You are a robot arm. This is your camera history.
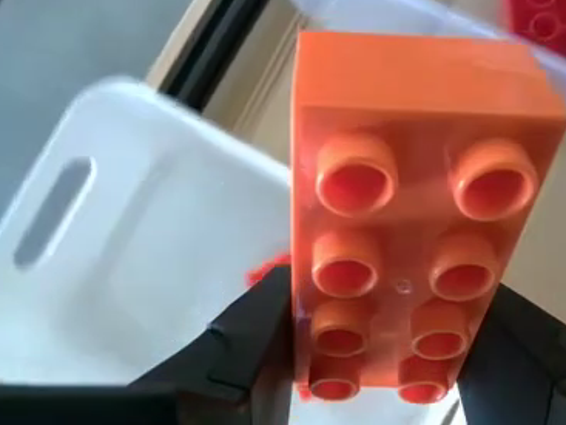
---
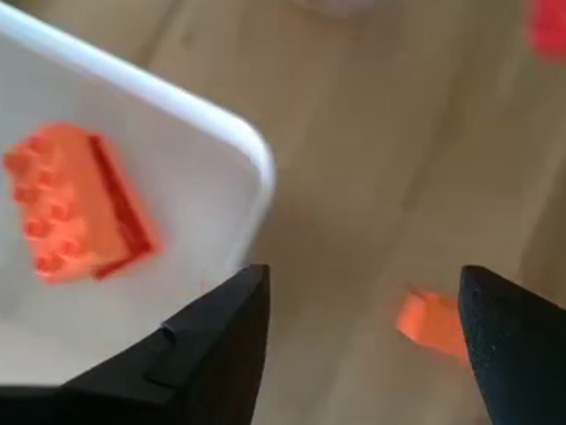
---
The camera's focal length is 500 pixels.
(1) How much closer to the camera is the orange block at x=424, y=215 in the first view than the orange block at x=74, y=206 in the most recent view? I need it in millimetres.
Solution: 142 mm.
